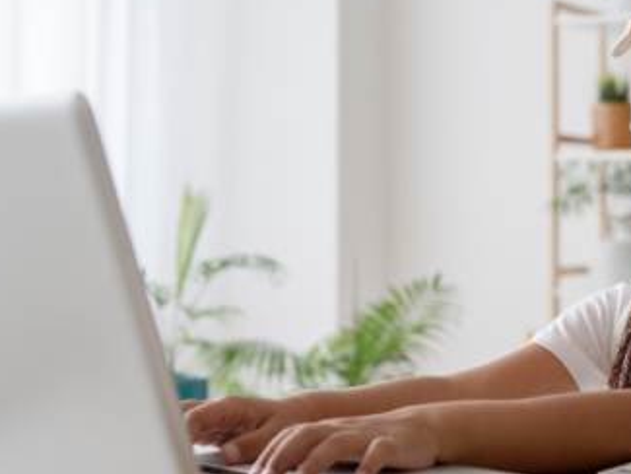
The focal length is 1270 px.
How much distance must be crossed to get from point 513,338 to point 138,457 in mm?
3080

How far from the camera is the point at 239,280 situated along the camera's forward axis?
3.92 metres

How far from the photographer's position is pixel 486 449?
2.84ft

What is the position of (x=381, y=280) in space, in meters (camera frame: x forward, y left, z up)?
(3.87, -0.20, -0.13)

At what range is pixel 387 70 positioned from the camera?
3905 millimetres

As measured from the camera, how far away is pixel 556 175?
10.6 feet

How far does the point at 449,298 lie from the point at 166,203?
0.86 m

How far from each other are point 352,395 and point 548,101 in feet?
8.60

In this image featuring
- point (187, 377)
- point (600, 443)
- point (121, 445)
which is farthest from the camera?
point (187, 377)

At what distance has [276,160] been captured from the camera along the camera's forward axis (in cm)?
384

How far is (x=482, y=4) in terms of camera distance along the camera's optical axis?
3.70 metres

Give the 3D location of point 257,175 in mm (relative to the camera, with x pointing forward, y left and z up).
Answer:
(3877, 170, 185)

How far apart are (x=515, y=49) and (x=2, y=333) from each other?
3.07 m

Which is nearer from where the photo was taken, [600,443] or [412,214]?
[600,443]

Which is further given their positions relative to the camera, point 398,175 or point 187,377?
point 398,175

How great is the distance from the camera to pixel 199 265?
3803 mm

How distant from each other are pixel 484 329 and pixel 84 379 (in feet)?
10.2

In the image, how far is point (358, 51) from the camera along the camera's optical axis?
12.4 ft

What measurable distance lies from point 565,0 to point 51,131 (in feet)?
10.1

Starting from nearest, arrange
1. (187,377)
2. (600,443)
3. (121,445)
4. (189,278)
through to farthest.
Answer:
(121,445)
(600,443)
(187,377)
(189,278)

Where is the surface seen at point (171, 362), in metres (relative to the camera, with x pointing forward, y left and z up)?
(3.41, 0.37, -0.33)

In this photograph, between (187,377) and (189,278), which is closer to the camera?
(187,377)

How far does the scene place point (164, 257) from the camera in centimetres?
361
